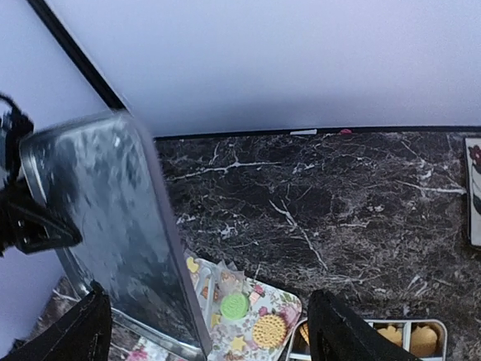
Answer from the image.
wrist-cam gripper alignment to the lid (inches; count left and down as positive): [3, 0]
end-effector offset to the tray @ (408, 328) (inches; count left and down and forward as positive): [-9, 7, 2]
